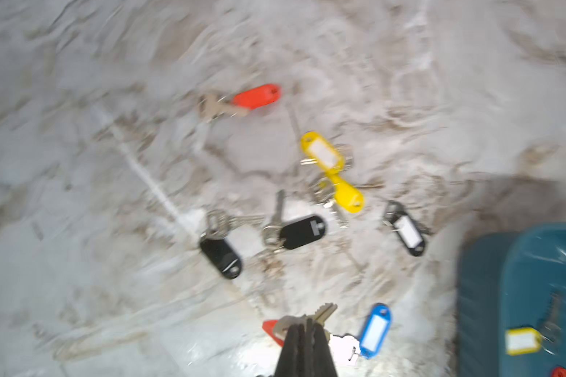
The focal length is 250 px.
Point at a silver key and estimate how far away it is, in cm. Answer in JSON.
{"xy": [222, 223], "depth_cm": 22.9}
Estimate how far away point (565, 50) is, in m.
0.284
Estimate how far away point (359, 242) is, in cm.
24.3
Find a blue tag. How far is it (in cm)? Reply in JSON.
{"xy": [377, 326], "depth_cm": 23.5}
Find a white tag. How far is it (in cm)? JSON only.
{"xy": [406, 229], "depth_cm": 24.5}
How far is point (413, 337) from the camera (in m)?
0.242
